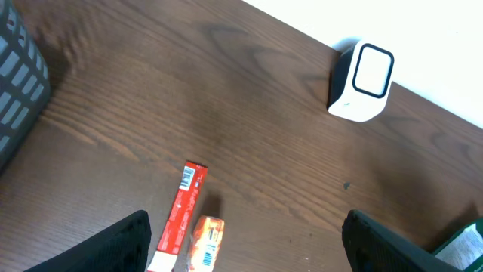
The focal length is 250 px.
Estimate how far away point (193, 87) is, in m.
0.396
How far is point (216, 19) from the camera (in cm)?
44.2
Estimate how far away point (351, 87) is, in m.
0.410
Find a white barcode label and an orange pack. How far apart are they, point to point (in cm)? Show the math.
White barcode label: pixel (189, 172), depth ≈ 35.2 cm
Orange pack: pixel (205, 245), depth ≈ 29.6 cm
Offset across the image ≈ 8.6 cm
Depth offset = 35.2 − 29.6 = 5.6 cm
Total distance = √(offset across the image² + depth offset²) = √(8.6² + 5.6²) = 10.3 cm
